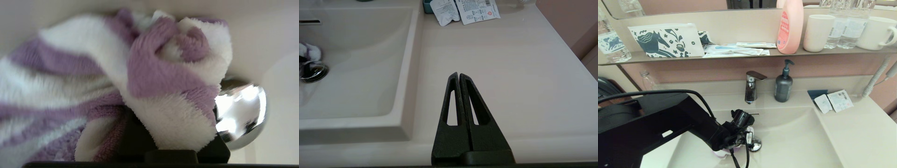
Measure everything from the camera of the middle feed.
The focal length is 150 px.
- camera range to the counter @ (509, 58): 14.0 in.
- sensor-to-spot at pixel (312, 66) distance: 16.2 in.
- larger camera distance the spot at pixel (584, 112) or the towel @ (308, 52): The towel @ (308, 52).
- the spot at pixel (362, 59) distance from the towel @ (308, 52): 6.5 in.
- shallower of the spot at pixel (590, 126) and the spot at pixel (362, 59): The spot at pixel (590, 126).
